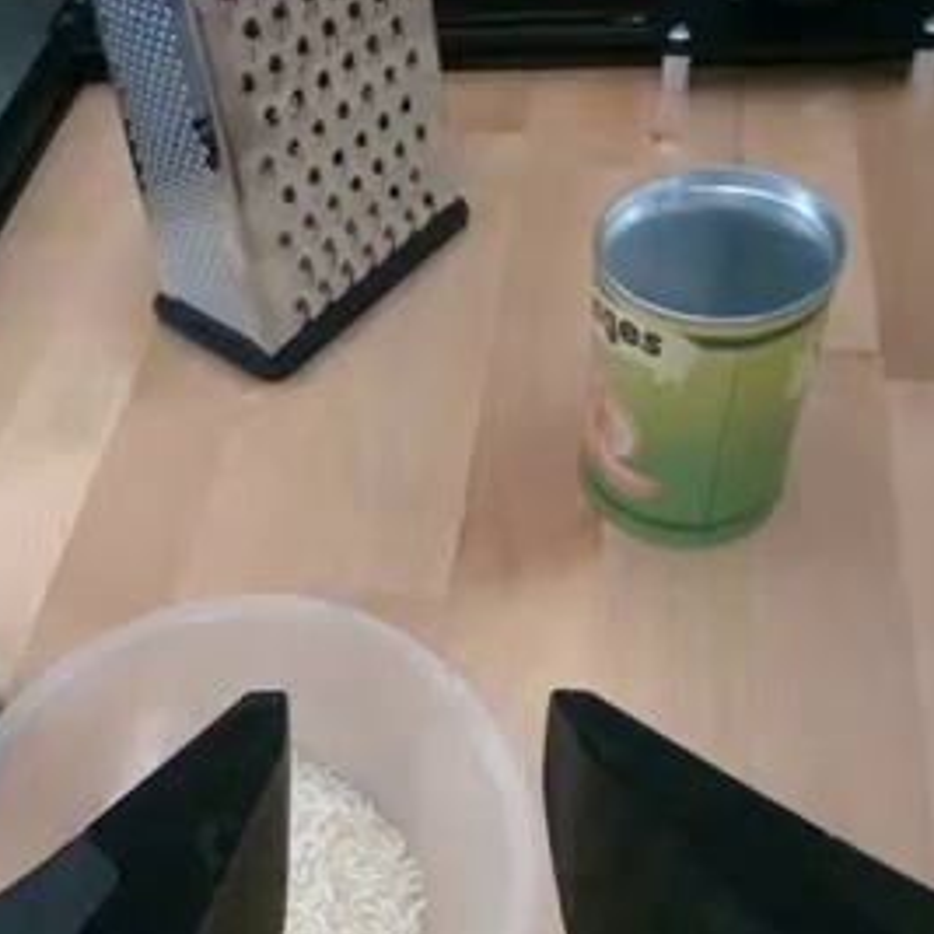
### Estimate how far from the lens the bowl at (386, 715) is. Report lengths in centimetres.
approximately 32.1 centimetres

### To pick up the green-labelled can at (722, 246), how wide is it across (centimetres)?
approximately 5.8 centimetres

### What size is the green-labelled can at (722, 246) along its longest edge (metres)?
approximately 0.116 metres

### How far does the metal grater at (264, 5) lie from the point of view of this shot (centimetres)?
approximately 36.2 centimetres

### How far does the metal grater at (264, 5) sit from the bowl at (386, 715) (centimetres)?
approximately 22.8 centimetres

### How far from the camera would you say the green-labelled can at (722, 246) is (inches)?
approximately 12.8 inches

